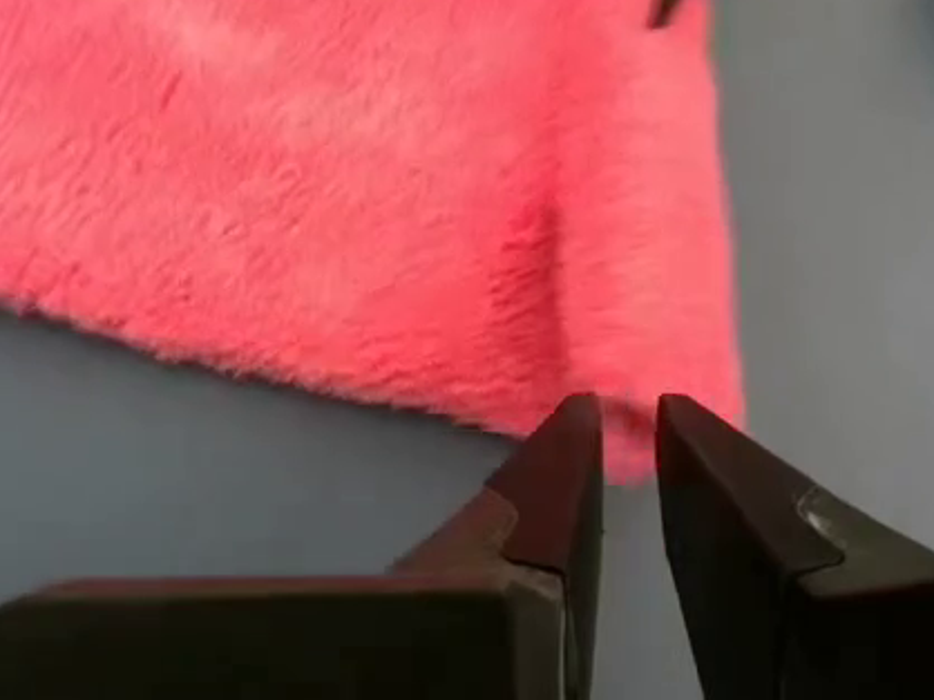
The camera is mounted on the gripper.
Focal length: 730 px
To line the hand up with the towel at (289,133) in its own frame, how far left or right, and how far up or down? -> 6.8 cm left and 3.7 cm up
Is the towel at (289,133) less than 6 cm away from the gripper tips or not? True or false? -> False
